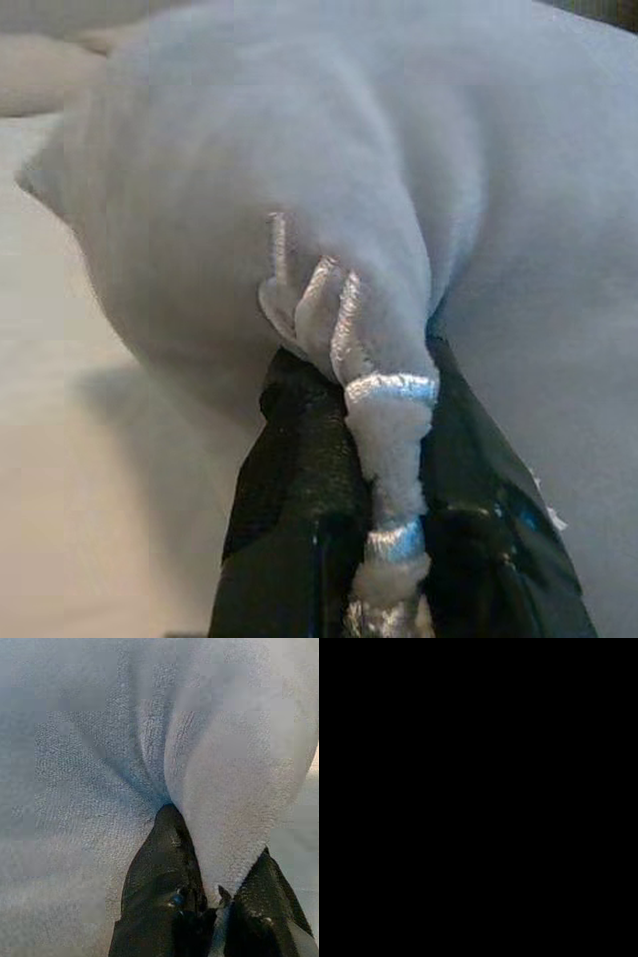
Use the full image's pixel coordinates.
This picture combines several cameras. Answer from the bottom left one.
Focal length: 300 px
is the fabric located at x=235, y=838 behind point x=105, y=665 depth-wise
no
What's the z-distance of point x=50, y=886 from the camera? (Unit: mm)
82
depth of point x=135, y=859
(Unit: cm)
7.2
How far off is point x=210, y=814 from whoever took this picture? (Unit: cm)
6.8
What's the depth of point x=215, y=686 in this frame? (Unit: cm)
8.3
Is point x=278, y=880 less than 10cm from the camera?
yes
